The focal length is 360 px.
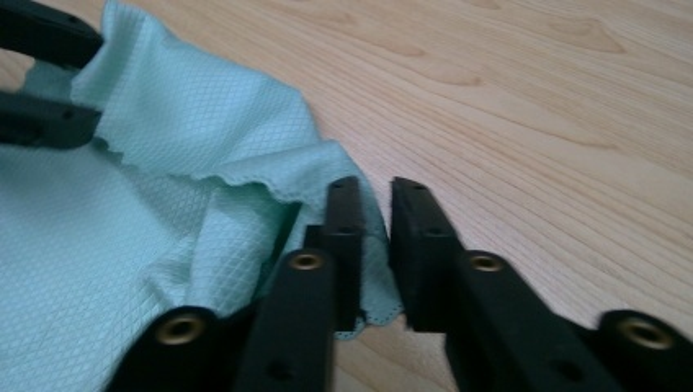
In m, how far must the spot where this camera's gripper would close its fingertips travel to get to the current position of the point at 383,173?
0.044

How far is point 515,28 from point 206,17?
178mm

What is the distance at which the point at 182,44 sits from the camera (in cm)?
17.3

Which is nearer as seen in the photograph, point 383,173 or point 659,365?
point 659,365

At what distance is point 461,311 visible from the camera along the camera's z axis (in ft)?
0.219

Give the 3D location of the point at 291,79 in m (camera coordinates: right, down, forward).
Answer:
(-0.028, -0.060, 0.183)

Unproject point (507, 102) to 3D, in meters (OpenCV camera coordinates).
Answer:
(0.076, -0.044, 0.168)

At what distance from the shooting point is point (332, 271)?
0.222 ft

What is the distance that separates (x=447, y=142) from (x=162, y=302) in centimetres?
12.7

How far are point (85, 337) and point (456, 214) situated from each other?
13.4cm

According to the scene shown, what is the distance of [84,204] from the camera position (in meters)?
0.152

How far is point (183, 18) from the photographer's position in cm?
21.4

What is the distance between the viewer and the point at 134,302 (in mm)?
116

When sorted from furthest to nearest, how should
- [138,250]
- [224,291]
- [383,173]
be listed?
[383,173], [138,250], [224,291]

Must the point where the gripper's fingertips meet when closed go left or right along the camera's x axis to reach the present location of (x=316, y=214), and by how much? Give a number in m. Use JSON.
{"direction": "left", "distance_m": 0.018}

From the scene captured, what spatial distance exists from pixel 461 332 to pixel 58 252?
0.488 ft

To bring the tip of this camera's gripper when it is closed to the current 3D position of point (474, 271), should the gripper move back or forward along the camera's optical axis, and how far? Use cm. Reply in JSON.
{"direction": "back", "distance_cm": 4.5}

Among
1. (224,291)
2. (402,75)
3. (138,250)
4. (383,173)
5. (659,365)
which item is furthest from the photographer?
(402,75)

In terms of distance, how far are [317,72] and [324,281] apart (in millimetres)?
144

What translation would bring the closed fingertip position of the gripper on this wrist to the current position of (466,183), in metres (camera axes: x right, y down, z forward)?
(0.041, -0.012, 0.035)

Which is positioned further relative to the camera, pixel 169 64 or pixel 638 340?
pixel 169 64

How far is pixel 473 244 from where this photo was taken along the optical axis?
5.31 inches

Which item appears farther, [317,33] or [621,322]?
[317,33]

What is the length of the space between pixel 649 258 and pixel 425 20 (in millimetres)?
156

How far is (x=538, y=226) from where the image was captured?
137 mm

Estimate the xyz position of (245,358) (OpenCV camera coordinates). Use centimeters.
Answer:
(-1.4, 2.3, 4.9)

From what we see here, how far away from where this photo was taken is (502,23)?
19.5 centimetres
